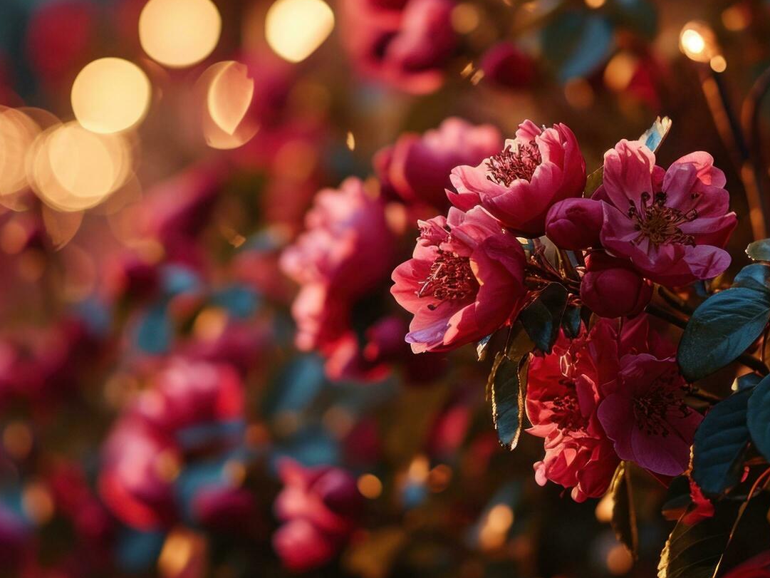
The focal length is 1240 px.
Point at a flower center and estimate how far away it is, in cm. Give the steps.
Pixel: (661, 221)
Opposite edges: (628, 211), (696, 240)
Apparent size = sqrt((696 - 628)^2 + (240 - 211)^2) = 74 px
True size: about 2.6 cm
Distance from the camera = focal length * true size / apparent size = 1240 * 2.6 / 74 = 43.6 cm
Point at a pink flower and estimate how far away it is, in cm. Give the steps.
Pixel: (335, 261)
Opposite edges: (305, 350), (362, 184)
Apparent size = sqrt((362 - 305)^2 + (350 - 184)^2) = 176 px
True size: about 8.8 cm
Distance from the camera = focal length * true size / apparent size = 1240 * 8.8 / 176 = 62.0 cm
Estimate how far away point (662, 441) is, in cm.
43.7
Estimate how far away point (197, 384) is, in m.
0.838
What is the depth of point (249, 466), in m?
0.805
